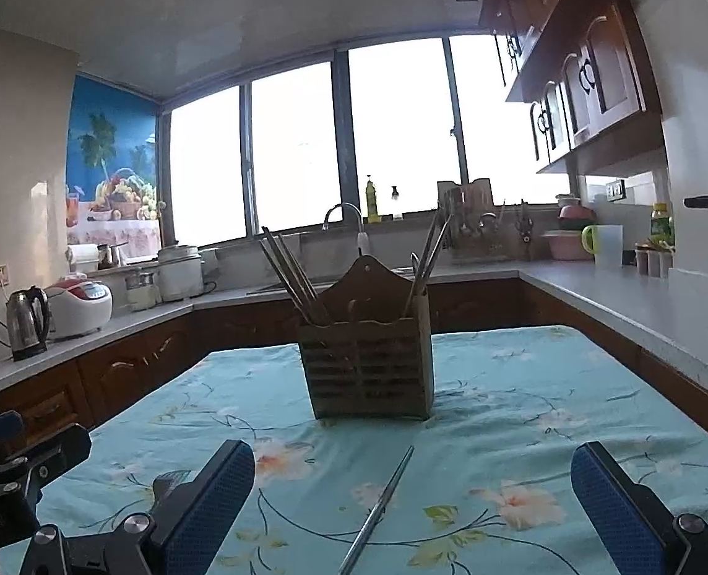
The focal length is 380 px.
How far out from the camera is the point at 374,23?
1.88m

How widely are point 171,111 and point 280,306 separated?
6.341 ft

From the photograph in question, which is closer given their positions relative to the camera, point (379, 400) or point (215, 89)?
point (379, 400)

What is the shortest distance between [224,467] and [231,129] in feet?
8.64

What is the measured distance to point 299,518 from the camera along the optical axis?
25.8 cm

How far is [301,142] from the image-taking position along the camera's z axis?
2.26m

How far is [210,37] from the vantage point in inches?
69.42

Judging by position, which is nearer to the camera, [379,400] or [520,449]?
[520,449]

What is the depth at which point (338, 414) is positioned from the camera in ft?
1.45

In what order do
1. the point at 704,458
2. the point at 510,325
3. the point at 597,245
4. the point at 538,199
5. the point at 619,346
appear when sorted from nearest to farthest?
the point at 704,458 → the point at 619,346 → the point at 597,245 → the point at 510,325 → the point at 538,199

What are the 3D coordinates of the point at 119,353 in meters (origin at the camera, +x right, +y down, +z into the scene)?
(-0.877, 0.211, 1.206)

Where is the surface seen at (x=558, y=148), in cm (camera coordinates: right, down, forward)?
(85.9, -63.4, 141.5)

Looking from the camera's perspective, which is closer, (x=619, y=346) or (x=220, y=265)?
(x=619, y=346)

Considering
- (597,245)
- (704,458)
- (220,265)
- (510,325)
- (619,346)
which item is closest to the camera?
(704,458)

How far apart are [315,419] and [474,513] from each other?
0.817 feet

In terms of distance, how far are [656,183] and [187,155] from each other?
8.886ft

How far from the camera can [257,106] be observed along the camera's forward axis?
2295mm

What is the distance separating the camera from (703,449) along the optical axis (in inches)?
8.22

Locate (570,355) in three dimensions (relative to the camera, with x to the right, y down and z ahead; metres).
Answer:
(0.333, 0.100, 0.514)

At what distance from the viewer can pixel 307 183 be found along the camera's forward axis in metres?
2.28

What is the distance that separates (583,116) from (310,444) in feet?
4.52

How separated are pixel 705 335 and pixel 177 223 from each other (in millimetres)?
2798

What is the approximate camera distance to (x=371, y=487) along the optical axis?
290mm
